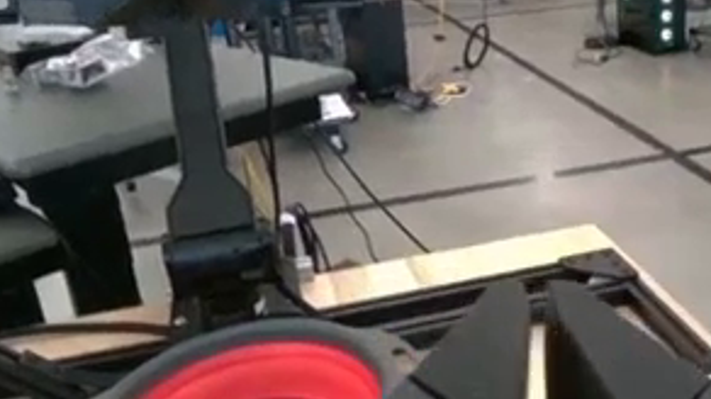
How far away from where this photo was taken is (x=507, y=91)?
14.438ft

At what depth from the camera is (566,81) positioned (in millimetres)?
4434

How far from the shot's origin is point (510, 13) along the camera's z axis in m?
5.798

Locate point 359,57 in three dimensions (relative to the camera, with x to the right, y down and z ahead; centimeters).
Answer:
(3.3, -77.4, 428.2)

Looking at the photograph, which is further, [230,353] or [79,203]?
[79,203]

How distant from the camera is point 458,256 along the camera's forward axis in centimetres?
85.9

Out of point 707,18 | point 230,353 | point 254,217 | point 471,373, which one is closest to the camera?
point 471,373

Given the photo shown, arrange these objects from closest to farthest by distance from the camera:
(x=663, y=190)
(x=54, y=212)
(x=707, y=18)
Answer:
(x=54, y=212), (x=663, y=190), (x=707, y=18)

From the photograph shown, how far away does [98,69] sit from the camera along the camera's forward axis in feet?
3.903

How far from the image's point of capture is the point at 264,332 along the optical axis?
2.086ft

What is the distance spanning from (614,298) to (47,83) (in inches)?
33.52

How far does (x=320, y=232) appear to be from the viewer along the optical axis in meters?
2.990

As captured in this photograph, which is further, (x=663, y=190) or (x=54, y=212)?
(x=663, y=190)

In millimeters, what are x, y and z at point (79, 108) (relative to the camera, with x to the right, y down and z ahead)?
(-347, -118, 1056)

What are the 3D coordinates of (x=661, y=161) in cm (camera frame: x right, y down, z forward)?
(130.1, -16.1, 320.8)

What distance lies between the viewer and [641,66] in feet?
14.894

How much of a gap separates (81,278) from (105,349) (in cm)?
22.0

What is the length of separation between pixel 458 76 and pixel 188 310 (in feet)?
13.788

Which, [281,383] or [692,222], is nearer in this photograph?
[281,383]

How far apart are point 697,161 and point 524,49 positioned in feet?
6.917

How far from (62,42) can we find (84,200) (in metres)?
0.498

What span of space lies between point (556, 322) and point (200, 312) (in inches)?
24.38

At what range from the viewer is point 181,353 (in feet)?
2.042
